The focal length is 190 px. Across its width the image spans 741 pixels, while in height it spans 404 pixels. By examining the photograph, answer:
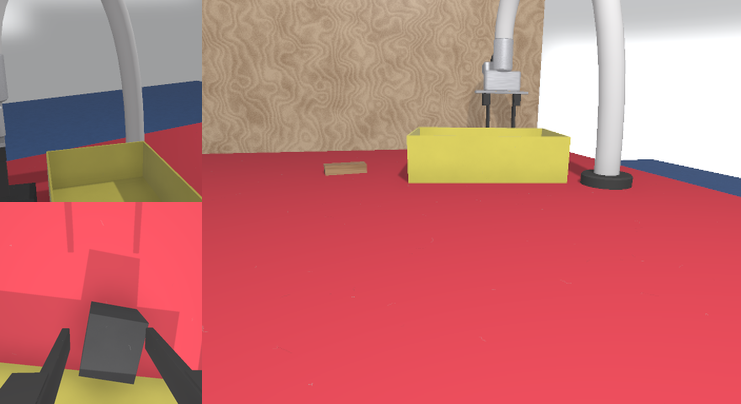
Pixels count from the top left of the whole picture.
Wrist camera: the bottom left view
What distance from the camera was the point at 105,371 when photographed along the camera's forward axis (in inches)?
6.98

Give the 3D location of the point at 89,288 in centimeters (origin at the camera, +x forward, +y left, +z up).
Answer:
(21.3, 1.3, 1.6)

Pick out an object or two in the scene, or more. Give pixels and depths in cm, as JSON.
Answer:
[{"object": "block", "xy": [112, 343], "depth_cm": 17.2}]

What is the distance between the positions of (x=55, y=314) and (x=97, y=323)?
0.071 m

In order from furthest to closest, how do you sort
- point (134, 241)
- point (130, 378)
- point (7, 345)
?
point (7, 345) > point (134, 241) > point (130, 378)

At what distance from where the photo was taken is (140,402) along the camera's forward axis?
0.192 meters

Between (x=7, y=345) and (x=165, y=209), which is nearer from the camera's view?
(x=165, y=209)

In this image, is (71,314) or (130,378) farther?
(71,314)

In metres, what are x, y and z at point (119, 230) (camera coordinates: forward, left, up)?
(0.201, -0.020, 0.076)

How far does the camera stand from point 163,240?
204mm

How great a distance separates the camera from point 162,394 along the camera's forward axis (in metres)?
0.208

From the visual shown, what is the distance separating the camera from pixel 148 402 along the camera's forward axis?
7.60 inches

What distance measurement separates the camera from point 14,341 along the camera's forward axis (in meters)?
0.224

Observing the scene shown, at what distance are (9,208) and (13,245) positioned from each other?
0.036 meters

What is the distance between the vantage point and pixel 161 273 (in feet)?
0.693

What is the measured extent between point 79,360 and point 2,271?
0.135 meters

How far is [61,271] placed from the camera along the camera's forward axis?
8.19 inches

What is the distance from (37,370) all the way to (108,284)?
0.130m
